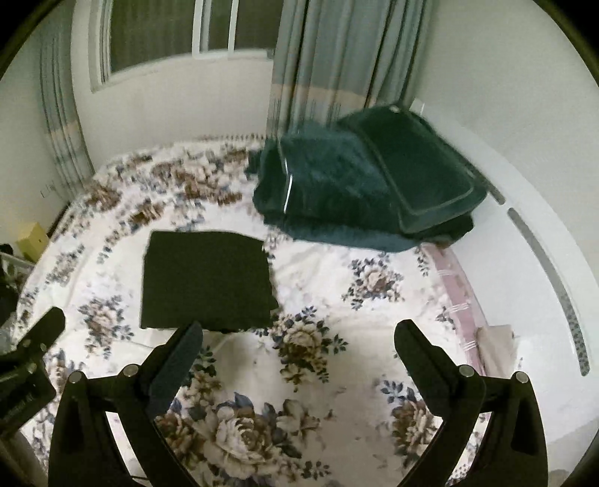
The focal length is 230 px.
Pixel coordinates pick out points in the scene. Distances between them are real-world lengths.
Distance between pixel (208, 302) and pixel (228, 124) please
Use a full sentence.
The distance of pixel (208, 302) from pixel (228, 124) is about 1246 millimetres.

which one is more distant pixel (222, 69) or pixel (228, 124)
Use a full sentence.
For pixel (222, 69) versus pixel (228, 124), the deeper object is pixel (228, 124).

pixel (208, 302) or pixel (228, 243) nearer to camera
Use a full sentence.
Looking at pixel (208, 302) and pixel (228, 243), what sits nearer the lens is pixel (208, 302).

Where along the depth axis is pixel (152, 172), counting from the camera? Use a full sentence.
The camera sees pixel (152, 172) at a depth of 828 millimetres.

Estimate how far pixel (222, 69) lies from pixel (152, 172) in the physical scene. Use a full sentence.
The vector from pixel (152, 172) to pixel (222, 69) has a length of 760 millimetres.

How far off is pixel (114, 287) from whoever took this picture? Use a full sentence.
The z-distance from the camera to pixel (114, 287) is 487 millimetres.

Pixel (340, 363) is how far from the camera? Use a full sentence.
In this image, the depth of pixel (340, 363) is roughly 472 millimetres.

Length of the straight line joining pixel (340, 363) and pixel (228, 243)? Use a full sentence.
Pixel (340, 363) and pixel (228, 243) are 383 millimetres apart.

